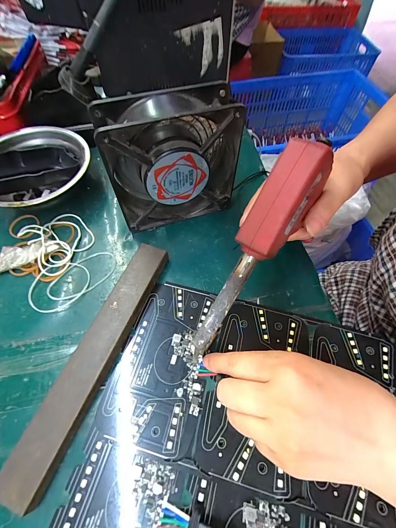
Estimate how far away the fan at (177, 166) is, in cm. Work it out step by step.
Opposite edges: (94, 143), (245, 114)
True span ≈ 15.1 cm
Apparent span = √((245 - 94)² + (143 - 114)²) = 154 px
Focal length ≈ 250 px
Distance from the camera = focal length · true span / apparent span = 250 · 15.1 / 154 = 24.5 cm
